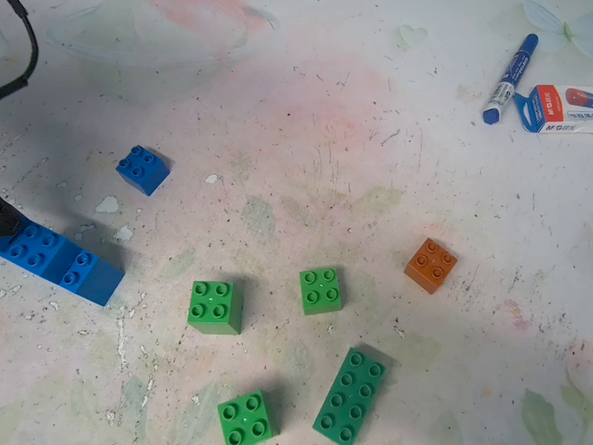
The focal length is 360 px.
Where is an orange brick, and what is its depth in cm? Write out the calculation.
Pixel: (432, 261)
Endpoints: (418, 283), (443, 248)
Size in pixels = √((443 - 418)² + (283 - 248)²) = 43 px
Physical size ≈ 3.5 cm
Depth = focal length × physical size / size in pixels = 360 × 3.5 / 43 = 29.3 cm
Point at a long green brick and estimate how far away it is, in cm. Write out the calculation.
Pixel: (357, 381)
Endpoints: (331, 389), (369, 408)
Size in pixels = √((369 - 331)² + (408 - 389)²) = 42 px
Physical size ≈ 3.1 cm
Depth = focal length × physical size / size in pixels = 360 × 3.1 / 42 = 26.6 cm
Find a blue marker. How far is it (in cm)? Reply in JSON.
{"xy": [513, 73], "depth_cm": 37.7}
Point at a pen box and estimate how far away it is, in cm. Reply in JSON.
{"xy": [560, 108], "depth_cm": 36.7}
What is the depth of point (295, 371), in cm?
29.5
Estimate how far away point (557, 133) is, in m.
0.376
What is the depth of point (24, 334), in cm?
30.3
